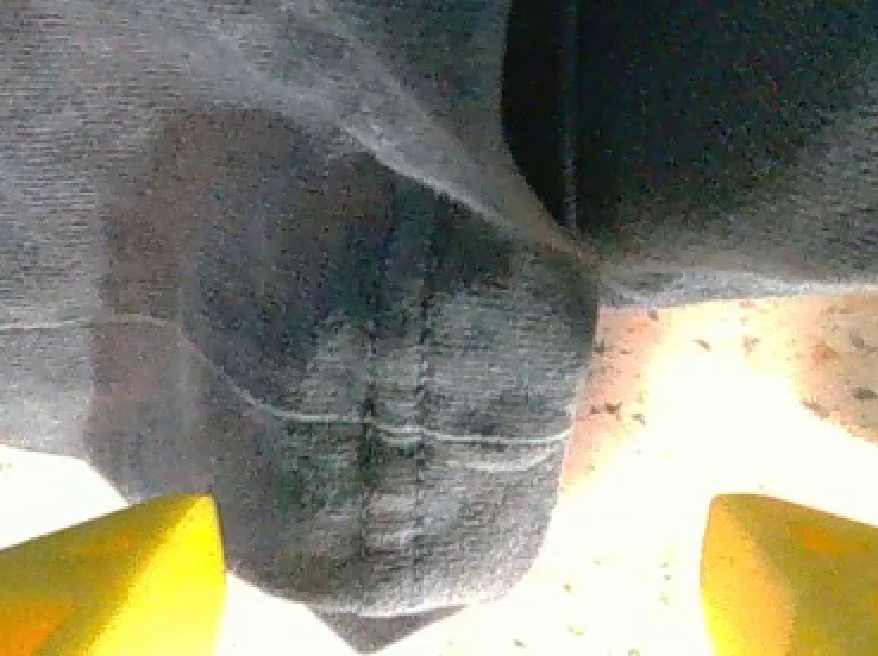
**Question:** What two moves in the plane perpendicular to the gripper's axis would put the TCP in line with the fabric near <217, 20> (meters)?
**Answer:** left by 0.022 m / up by 0.050 m

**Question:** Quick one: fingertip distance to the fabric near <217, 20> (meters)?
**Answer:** 0.056 m

